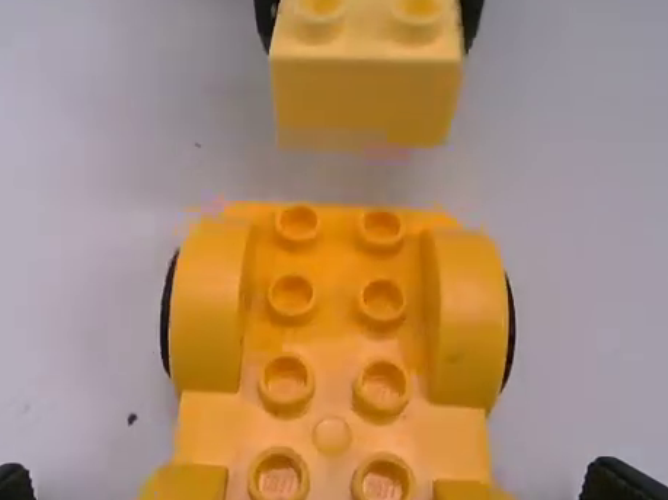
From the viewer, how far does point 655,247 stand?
143mm

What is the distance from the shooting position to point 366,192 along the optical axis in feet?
0.486

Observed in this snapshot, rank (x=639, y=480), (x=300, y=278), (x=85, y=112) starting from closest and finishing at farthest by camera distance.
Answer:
(x=639, y=480)
(x=300, y=278)
(x=85, y=112)

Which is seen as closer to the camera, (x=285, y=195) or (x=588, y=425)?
(x=588, y=425)

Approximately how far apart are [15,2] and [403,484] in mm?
194

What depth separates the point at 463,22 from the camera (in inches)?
4.45

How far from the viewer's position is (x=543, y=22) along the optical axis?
194mm

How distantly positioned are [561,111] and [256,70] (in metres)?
0.090

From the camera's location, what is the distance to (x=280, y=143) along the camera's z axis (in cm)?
15.6

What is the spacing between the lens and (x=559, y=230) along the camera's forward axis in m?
0.145

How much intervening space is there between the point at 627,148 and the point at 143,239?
132 mm

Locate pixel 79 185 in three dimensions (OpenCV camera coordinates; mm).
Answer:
(-66, -17, 144)

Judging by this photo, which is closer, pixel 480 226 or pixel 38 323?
pixel 38 323

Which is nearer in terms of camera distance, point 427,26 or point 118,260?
point 427,26

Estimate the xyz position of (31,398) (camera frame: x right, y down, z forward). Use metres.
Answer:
(-0.062, 0.031, 0.112)

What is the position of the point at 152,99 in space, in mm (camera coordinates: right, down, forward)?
(-52, -43, 163)

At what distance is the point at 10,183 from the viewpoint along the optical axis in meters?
0.143

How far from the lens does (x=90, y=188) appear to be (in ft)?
0.471

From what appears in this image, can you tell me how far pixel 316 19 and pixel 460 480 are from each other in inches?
3.13

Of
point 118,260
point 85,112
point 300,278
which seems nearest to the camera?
point 300,278

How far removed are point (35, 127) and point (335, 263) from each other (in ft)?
0.332

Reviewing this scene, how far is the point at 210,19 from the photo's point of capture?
18.6 cm

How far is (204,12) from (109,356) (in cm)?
12.2
